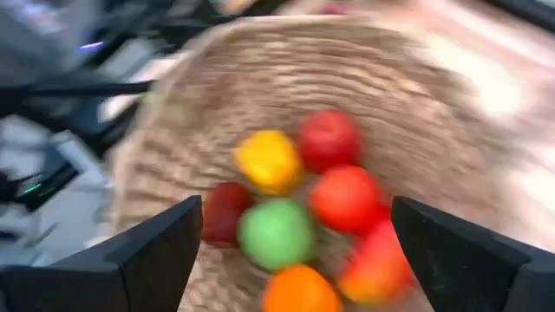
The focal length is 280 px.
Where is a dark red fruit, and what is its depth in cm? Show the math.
Position in the image: (228, 202)
Edge pixels: (213, 245), (236, 183)
Apparent span = sqrt((236 - 213)^2 + (245 - 183)^2) = 66 px
Physical span: about 8.2 cm
Distance from the camera = focal length * physical span / apparent span = 280 * 8.2 / 66 = 34.8 cm
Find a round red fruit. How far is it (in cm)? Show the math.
Position in the image: (330, 134)
Edge pixels: (299, 147), (358, 132)
Apparent span = sqrt((358 - 299)^2 + (147 - 132)^2) = 61 px
Physical span: about 6.8 cm
Distance from the camera = focal length * physical span / apparent span = 280 * 6.8 / 61 = 31.2 cm
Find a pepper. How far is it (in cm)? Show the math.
Position in the image: (266, 155)
Edge pixels: (249, 138), (295, 186)
Apparent span = sqrt((295 - 249)^2 + (186 - 138)^2) = 66 px
Physical span: about 8.3 cm
Distance from the camera = focal length * physical span / apparent span = 280 * 8.3 / 66 = 35.2 cm
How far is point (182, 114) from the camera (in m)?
0.285
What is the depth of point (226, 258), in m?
0.381
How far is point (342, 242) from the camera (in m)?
0.329
